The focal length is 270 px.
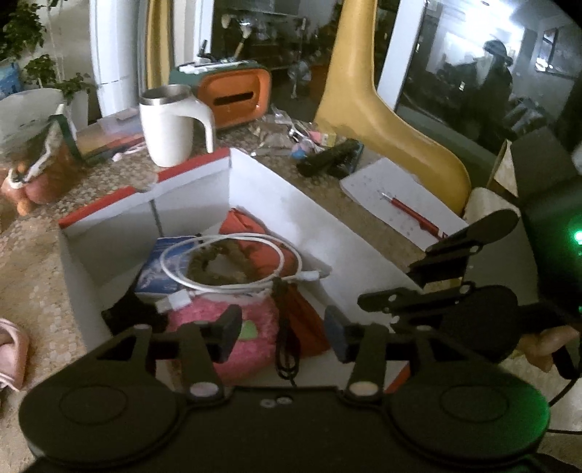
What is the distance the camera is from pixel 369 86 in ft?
2.595

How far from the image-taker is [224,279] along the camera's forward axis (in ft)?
0.778

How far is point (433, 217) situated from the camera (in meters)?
0.437

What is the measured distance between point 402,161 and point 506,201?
402mm

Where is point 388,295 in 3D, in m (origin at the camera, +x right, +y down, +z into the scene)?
(0.079, 0.037, 0.196)

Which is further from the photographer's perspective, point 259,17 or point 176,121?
point 259,17

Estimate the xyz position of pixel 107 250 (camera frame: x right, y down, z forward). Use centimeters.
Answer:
(-18.7, 0.3, 24.1)

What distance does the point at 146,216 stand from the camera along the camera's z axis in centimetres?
25.7

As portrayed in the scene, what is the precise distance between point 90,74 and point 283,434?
75.14 inches

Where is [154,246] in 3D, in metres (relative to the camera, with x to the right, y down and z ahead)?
(-0.143, -0.001, 0.271)

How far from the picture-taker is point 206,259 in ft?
0.875

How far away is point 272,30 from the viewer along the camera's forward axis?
2.178 metres

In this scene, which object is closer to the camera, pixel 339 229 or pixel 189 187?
pixel 339 229

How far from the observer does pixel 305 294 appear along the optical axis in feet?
0.962

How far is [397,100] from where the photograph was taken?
37.53 inches

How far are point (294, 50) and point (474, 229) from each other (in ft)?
10.464

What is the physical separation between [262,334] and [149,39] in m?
1.641

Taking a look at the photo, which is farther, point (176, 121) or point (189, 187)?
point (176, 121)

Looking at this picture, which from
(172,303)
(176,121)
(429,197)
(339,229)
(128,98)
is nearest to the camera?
(172,303)

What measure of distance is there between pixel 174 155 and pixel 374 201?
1.153 feet

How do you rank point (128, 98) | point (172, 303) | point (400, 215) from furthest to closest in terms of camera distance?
point (128, 98) > point (400, 215) > point (172, 303)

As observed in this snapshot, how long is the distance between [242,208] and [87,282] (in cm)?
19.8

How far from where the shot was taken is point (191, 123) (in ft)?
1.321
